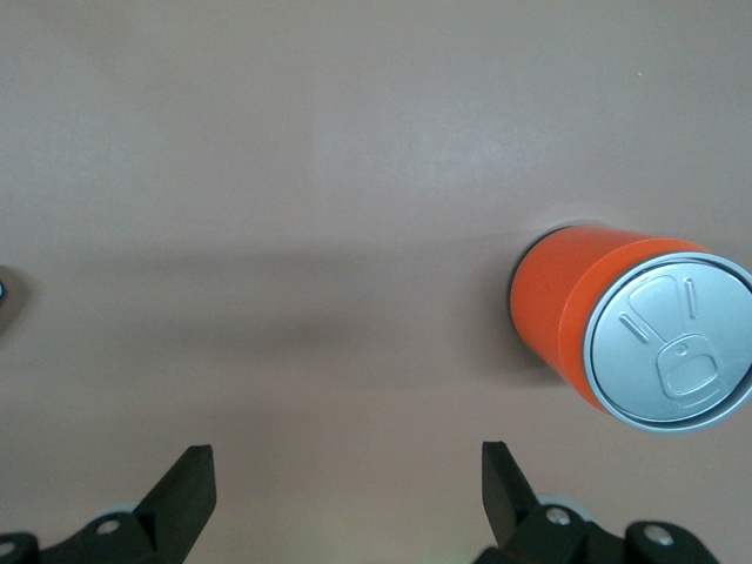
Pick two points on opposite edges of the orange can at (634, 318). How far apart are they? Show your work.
Physical span ~ 17.0 cm
Endpoints: (618, 418), (648, 235)
Apparent span = sqrt((648 - 618)**2 + (418 - 235)**2) = 185 px
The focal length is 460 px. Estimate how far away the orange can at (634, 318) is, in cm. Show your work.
Distance = focal length * physical span / apparent span = 460 * 17.0 / 185 = 42.3 cm
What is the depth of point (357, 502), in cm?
66.1
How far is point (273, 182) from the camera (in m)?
0.568
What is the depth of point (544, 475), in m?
0.648
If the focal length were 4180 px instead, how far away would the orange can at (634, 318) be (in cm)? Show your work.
Distance = focal length * physical span / apparent span = 4180 * 17.0 / 185 = 384.1 cm
